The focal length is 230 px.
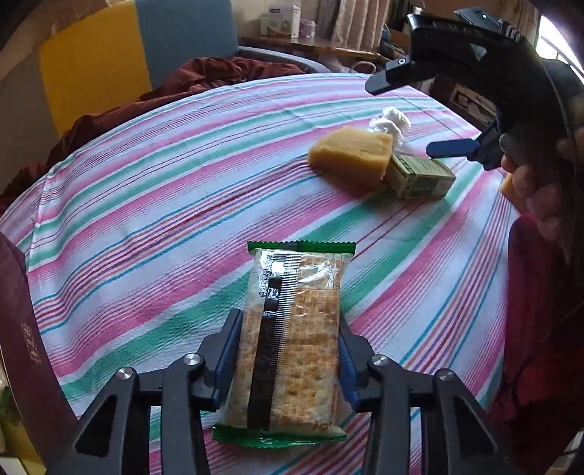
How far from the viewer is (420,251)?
0.539ft

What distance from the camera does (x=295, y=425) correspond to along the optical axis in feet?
0.225

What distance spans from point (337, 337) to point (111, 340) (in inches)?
5.16

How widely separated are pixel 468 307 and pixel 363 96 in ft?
1.329

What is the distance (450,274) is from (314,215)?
0.120 m

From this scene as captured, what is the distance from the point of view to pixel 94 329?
0.332 feet

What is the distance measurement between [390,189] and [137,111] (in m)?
0.391

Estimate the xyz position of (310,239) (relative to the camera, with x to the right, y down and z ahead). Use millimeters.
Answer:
(13, 1, 160)

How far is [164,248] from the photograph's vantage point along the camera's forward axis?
14.4 centimetres

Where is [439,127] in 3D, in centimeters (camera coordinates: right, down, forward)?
(29.3, -22.5, 35.9)

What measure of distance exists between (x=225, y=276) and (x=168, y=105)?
32.8 cm

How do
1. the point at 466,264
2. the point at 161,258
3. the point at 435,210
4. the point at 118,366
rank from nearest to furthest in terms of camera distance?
the point at 118,366 < the point at 161,258 < the point at 466,264 < the point at 435,210

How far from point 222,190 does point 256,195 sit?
2.8cm

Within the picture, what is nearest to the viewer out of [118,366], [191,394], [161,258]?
[191,394]

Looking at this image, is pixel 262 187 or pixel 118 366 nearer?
pixel 118 366

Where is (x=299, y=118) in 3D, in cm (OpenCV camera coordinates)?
(1.0, -15.7, 27.8)

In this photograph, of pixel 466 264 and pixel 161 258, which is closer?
pixel 161 258

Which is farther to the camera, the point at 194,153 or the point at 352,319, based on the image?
the point at 194,153

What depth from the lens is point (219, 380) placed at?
6.6 centimetres

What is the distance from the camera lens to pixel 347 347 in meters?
0.084

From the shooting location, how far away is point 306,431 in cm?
6.7

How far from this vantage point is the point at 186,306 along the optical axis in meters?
0.122

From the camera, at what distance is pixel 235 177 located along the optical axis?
0.193 meters
